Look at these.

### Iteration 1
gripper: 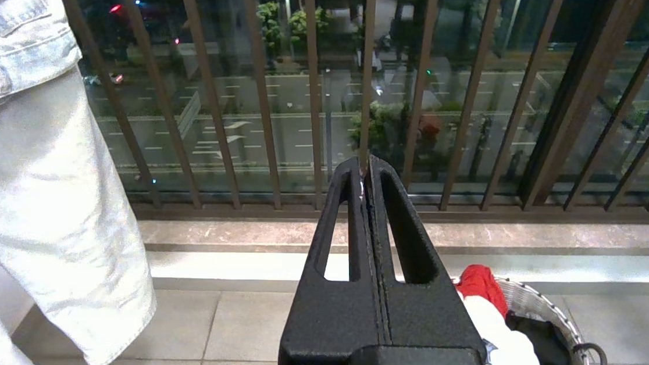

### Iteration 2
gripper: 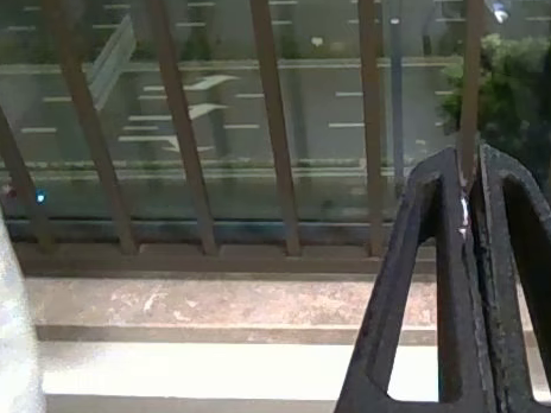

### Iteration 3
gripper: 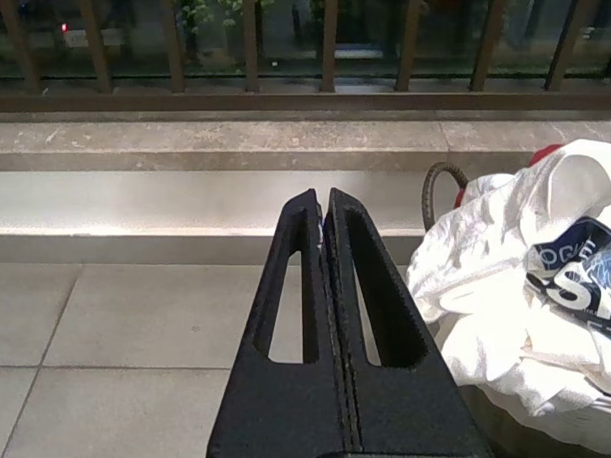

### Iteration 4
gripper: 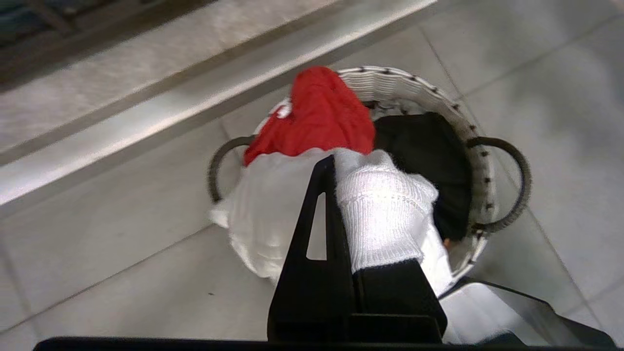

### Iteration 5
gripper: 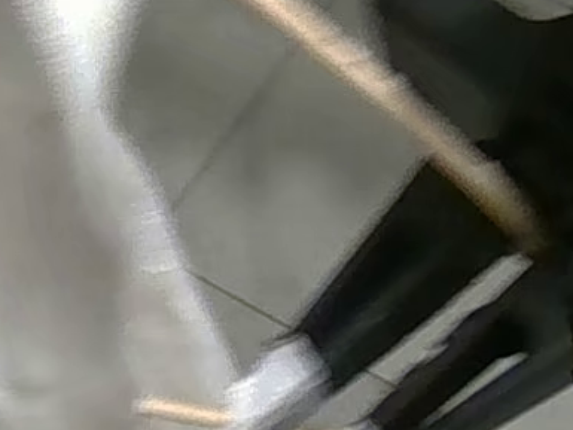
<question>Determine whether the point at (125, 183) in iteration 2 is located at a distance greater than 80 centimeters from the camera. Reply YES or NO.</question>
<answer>YES.</answer>
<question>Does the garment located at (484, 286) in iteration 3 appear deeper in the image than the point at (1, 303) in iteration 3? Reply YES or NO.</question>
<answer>NO.</answer>
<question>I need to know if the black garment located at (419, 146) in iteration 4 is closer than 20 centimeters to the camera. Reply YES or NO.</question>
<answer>NO.</answer>
